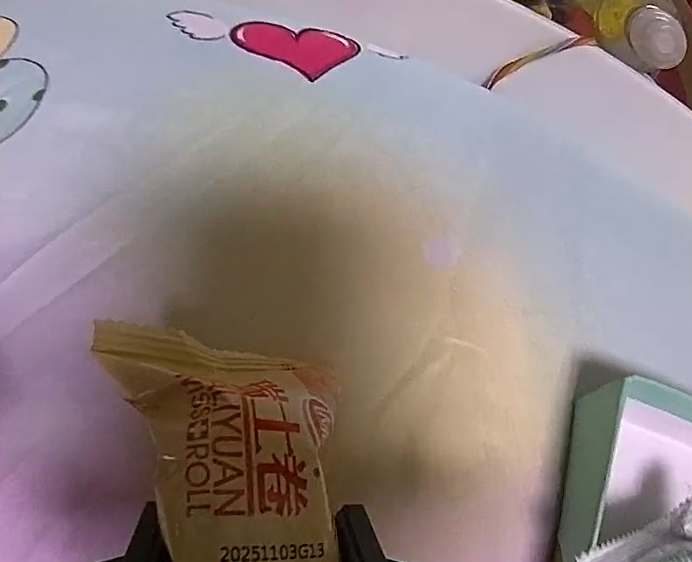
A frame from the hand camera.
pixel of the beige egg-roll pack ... (240, 442)
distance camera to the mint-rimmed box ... 149 mm
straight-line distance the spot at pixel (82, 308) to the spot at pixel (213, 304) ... 41 mm
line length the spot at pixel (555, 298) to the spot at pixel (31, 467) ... 191 mm
